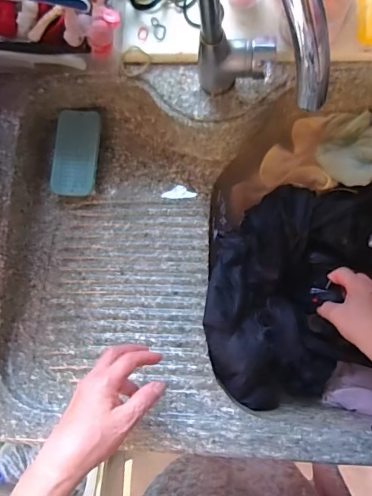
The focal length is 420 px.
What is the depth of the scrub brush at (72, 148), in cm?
65.6
